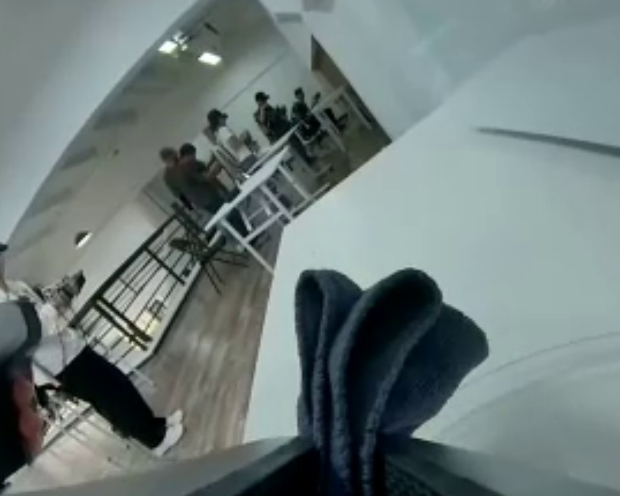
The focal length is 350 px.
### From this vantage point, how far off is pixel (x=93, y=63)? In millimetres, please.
Depth: 2627 mm.

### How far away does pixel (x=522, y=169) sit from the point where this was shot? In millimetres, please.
The camera is 261 mm from pixel (x=522, y=169).

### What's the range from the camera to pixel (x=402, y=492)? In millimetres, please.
Close to 69 mm.

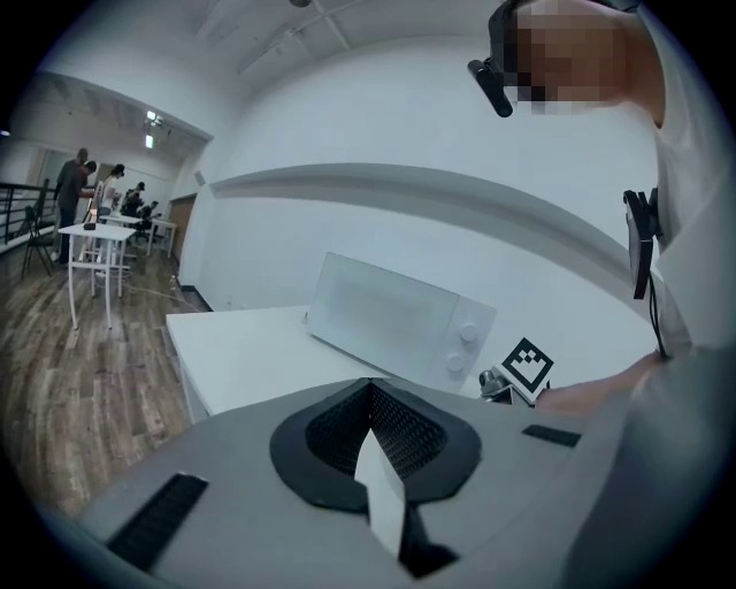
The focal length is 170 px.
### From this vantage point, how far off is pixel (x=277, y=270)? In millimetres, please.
Depth: 1140 mm.

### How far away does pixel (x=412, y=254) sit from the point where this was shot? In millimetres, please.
The camera is 795 mm from pixel (x=412, y=254).

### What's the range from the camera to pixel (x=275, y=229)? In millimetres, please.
Close to 1154 mm.

